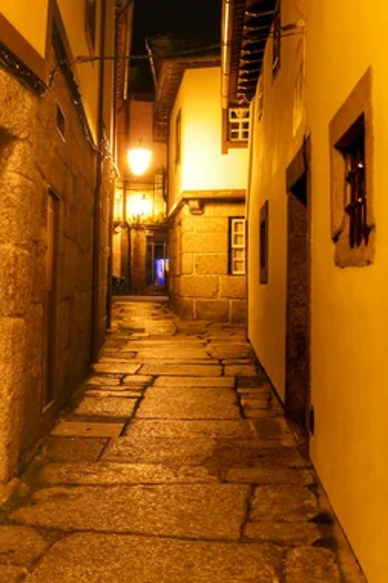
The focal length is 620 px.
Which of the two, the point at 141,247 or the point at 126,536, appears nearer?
the point at 126,536

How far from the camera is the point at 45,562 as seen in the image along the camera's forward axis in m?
3.04

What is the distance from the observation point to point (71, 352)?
649 cm

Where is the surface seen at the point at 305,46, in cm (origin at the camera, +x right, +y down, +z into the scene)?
(87, -190, 489)

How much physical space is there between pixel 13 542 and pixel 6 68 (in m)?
2.65

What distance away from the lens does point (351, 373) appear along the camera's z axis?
130 inches

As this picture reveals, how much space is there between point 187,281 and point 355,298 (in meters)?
11.0

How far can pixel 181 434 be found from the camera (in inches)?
217

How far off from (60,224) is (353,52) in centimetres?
312

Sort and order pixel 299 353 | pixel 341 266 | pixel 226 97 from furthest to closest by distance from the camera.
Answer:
pixel 226 97 > pixel 299 353 > pixel 341 266

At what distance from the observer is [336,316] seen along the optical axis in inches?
146

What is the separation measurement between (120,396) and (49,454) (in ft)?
6.92

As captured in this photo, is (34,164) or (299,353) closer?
(34,164)

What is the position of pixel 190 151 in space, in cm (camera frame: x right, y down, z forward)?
(-8, -321, 1427)

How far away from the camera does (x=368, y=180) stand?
9.64 ft

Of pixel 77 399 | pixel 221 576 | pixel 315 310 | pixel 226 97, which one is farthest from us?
pixel 226 97

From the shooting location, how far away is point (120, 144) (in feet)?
84.1

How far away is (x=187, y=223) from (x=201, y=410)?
8.39 metres

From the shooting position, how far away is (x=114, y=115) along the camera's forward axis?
1261 cm

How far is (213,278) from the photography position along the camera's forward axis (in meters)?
14.1

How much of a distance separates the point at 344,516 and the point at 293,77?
3.82 metres

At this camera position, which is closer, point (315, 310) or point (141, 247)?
point (315, 310)

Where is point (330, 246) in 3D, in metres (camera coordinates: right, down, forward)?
(0.86, -0.29, 4.00)
